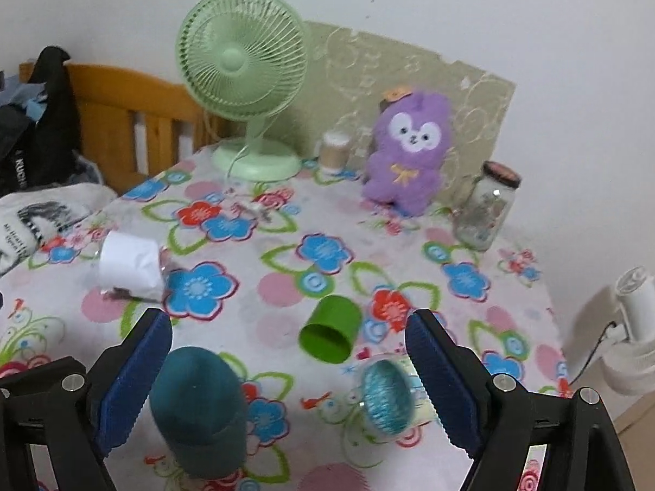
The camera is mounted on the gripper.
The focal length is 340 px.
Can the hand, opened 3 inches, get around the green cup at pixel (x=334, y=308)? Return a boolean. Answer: true
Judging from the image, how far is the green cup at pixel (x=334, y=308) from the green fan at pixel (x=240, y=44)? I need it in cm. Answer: 37.5 centimeters
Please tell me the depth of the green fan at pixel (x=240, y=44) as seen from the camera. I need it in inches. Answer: Depth: 16.9 inches.
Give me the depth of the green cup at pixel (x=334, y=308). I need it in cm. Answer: 30.4 centimeters.
